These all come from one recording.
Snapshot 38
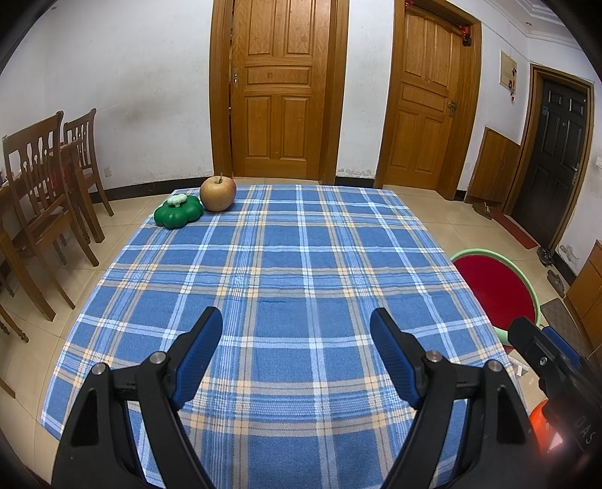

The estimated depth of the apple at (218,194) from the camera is 0.38 m.
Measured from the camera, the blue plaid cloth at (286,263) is 0.30 m away.
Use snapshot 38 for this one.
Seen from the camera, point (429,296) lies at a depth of 0.26 m.
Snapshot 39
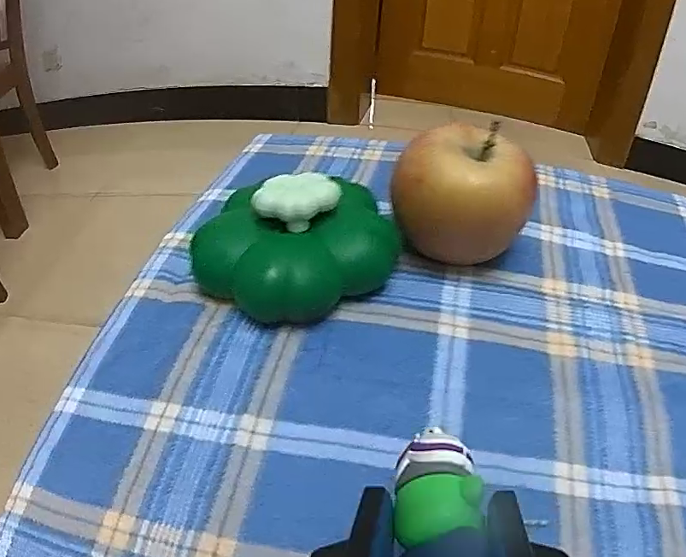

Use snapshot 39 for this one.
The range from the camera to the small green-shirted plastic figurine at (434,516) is 0.11 m.
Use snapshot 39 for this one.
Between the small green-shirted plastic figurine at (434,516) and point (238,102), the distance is 1.78 m.
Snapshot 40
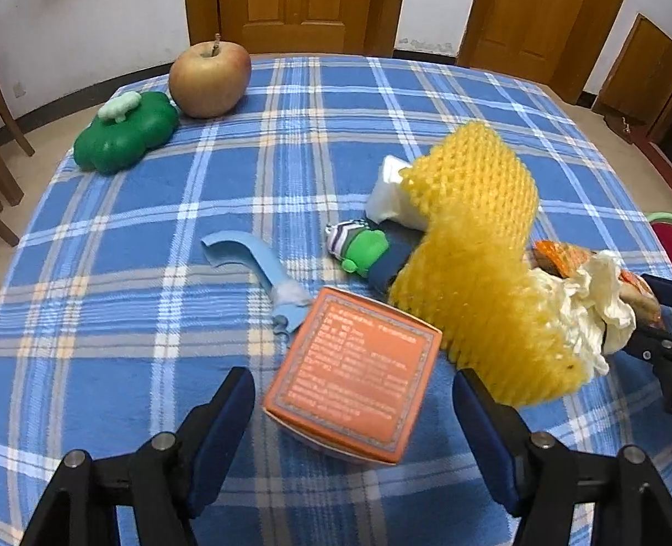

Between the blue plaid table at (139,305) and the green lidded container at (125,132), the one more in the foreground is the blue plaid table.
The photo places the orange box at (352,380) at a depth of 0.10 m.
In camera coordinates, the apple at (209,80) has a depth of 0.21 m.
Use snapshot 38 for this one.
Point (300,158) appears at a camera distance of 1.92 m.
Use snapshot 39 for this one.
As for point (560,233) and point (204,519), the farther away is point (560,233).
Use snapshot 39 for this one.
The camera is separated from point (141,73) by 1.71 m.
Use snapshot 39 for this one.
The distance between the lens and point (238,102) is 1.71 m.
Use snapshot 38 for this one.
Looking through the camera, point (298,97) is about 1.60 m away.
